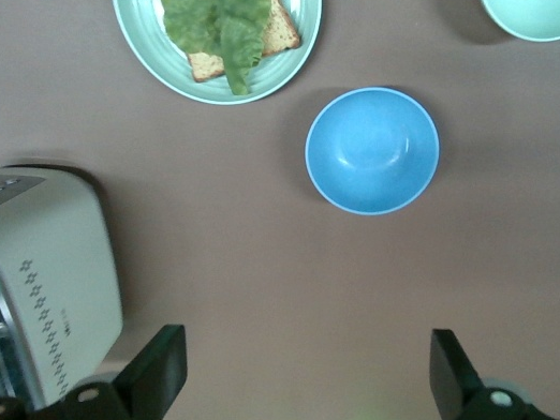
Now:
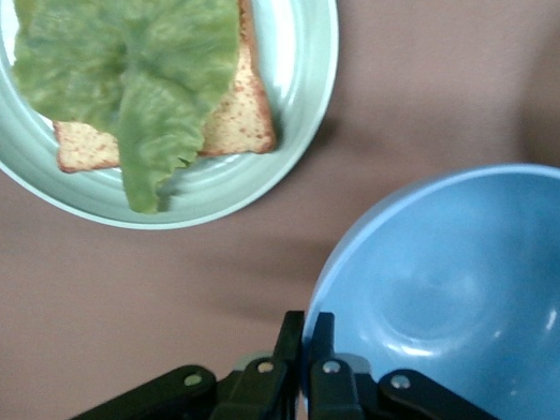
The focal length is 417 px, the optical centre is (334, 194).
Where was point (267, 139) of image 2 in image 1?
[295, 39]
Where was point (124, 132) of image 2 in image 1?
[225, 49]
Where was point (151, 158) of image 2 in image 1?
[240, 60]
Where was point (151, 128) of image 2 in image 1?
[237, 43]
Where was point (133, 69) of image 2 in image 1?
[223, 15]
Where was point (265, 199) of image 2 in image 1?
[301, 78]
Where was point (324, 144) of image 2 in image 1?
[326, 37]
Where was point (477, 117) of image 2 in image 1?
[409, 0]
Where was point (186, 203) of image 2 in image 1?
[259, 86]
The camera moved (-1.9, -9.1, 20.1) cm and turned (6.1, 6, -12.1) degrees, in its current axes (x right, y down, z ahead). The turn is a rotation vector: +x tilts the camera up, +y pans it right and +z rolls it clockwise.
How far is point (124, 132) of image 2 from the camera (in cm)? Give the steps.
Same point in image 1: (225, 49)
Lens distortion: small
Corrected for the turn = (225, 49) rotated by (-6.1, -6, 12.1) degrees = (210, 70)
Disparity in x = 210 - 124 = 86 px
Pixels from centre = 210 - 334 = -124 px
Depth = (focal length × move right - pixels from centre × move ahead) / disparity = (417 × (-1.9) - (-124) × 20.1) / 86 = (-792.3 - (-2492.4)) / 86 = 1700.1 / 86 = 19.8 cm
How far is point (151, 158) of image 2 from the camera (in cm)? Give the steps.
Same point in image 1: (240, 60)
Lens distortion: small
Corrected for the turn = (240, 60) rotated by (-6.1, -6, 12.1) degrees = (223, 83)
Disparity in y = 83 - 158 = -75 px
Pixels from centre = 83 - 194 = -111 px
Depth = (focal length × move down - pixels from centre × move ahead) / disparity = (417 × (-9.1) - (-111) × 20.1) / (-75) = (-3794.7 - (-2231.1)) / (-75) = -1563.6 / (-75) = 20.8 cm
